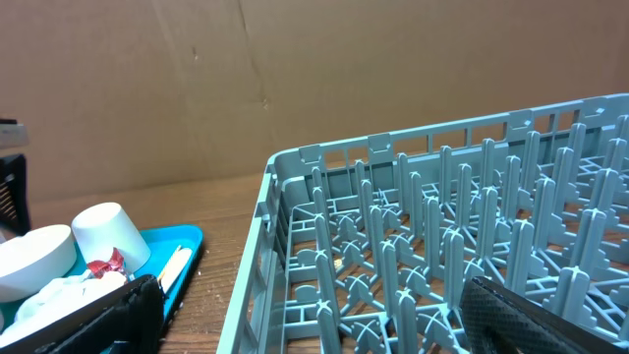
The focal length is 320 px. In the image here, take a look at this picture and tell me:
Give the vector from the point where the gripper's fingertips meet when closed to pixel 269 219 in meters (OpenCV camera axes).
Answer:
(-0.041, 0.009, 0.222)

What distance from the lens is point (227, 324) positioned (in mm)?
179

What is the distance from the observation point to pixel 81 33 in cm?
54.9

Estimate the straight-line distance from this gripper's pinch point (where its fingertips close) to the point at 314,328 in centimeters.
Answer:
21.1

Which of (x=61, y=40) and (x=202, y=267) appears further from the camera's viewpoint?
(x=61, y=40)

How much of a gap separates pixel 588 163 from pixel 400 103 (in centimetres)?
28.3

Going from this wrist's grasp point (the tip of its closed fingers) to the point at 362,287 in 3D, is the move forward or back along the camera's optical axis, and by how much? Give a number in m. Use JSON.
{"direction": "forward", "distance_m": 0.206}

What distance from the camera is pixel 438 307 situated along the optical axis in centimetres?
26.6

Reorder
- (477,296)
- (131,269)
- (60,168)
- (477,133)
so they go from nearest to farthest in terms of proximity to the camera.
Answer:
1. (477,296)
2. (131,269)
3. (477,133)
4. (60,168)

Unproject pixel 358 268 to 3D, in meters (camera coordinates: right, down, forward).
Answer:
(0.051, 0.103, 0.351)

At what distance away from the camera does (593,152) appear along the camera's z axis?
435 mm

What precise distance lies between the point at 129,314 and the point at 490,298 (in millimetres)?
91

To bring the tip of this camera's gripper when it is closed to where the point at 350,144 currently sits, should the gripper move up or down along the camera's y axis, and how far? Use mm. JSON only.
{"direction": "up", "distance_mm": 77}

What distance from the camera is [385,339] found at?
0.254 meters

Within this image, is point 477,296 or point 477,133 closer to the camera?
point 477,296

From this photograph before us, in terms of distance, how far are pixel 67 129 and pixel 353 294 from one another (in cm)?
65.9

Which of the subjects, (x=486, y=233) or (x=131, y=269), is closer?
(x=486, y=233)

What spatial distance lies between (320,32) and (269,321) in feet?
1.477

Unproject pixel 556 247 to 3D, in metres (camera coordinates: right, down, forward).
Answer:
(0.254, 0.074, 0.328)

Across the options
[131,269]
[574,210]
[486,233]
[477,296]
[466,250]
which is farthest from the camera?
[131,269]

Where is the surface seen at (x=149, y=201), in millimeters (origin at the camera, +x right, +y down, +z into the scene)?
(-315, 50, 619)

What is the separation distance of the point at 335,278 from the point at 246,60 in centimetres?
40.2

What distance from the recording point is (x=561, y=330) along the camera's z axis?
0.061m

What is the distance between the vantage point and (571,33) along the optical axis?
510 mm

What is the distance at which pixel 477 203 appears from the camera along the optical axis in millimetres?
384

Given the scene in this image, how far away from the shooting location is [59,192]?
0.704 metres

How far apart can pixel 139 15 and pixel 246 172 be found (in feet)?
1.077
